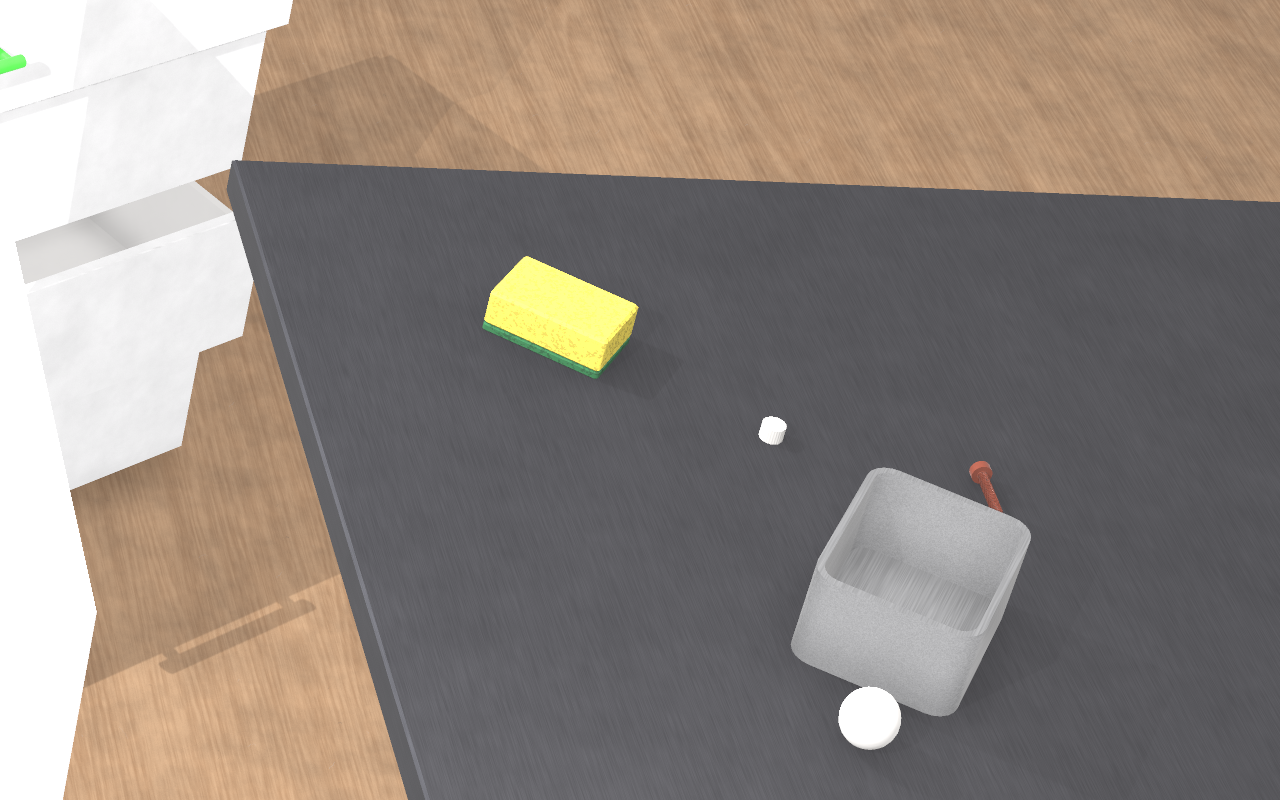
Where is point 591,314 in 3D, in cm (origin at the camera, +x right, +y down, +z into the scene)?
(-3.4, -6.0, 264.0)

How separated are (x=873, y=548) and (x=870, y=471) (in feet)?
0.221

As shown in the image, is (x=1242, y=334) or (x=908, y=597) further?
(x=1242, y=334)

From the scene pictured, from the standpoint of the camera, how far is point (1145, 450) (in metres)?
2.719

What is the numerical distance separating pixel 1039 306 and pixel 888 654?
513 mm

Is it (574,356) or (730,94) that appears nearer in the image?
(574,356)

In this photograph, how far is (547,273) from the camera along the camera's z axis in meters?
2.669

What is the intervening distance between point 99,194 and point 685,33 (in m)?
1.338

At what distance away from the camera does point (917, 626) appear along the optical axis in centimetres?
239.0

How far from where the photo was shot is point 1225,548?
2644 millimetres

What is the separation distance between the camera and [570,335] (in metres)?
2.626

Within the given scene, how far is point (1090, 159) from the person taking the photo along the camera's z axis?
4.459 m

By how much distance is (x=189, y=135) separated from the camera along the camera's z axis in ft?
10.911

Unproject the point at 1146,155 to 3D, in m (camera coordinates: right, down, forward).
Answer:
(0.609, -0.294, 4.496)

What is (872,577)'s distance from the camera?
8.269 ft

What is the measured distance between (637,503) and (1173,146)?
2.131 metres

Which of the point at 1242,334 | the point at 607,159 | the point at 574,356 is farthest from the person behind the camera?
the point at 607,159
